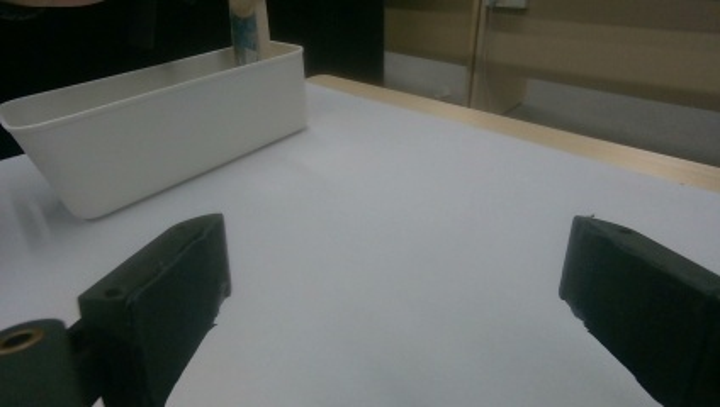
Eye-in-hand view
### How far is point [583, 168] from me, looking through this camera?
Around 34.9 cm.

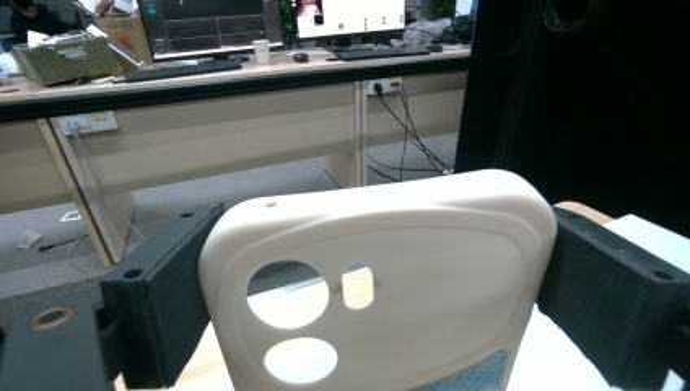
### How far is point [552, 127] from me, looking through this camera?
Around 128.1 cm.

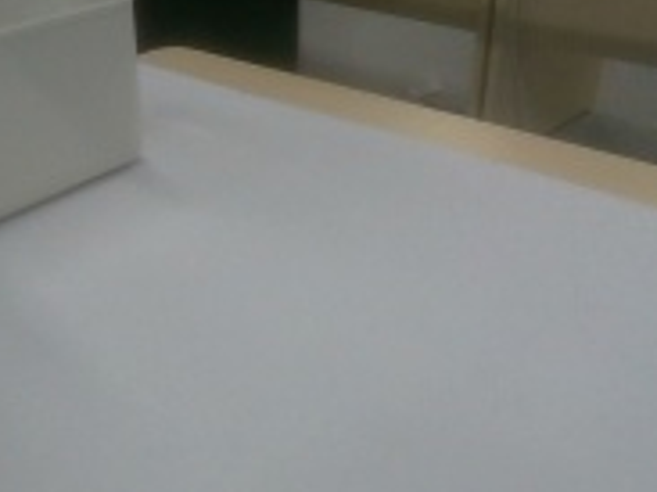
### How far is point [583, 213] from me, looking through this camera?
Around 40.2 cm.

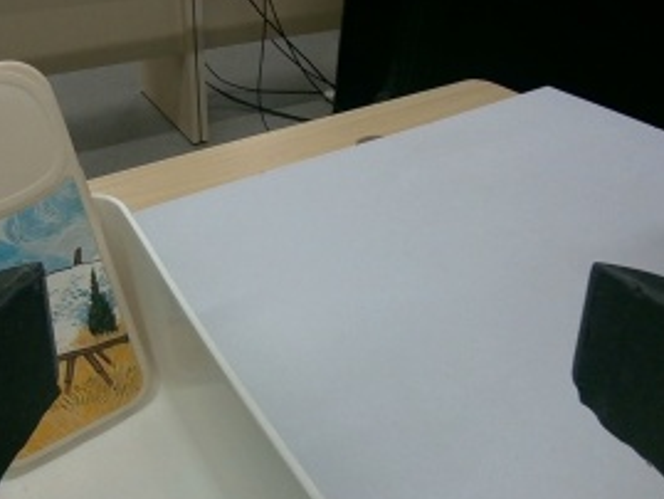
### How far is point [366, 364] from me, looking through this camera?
Around 30.4 cm.

